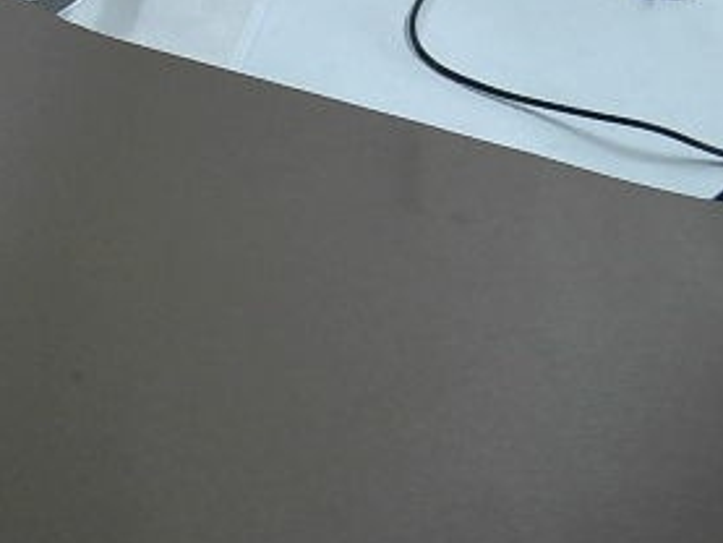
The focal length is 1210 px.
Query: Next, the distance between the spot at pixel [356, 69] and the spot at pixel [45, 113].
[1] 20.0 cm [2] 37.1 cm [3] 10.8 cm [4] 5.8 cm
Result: 1
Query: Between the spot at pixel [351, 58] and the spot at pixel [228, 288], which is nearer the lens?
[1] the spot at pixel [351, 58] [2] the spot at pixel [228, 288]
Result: 2
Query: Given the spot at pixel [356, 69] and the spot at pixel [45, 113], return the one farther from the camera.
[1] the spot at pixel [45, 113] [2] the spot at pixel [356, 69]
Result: 2
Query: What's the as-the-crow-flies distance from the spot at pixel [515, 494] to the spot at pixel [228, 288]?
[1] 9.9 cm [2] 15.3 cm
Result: 1
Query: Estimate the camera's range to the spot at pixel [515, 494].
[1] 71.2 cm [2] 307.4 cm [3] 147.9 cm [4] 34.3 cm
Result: 4
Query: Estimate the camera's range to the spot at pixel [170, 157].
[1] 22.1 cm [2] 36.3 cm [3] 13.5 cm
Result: 2
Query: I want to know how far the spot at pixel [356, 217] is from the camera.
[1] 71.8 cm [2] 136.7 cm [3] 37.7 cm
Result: 3
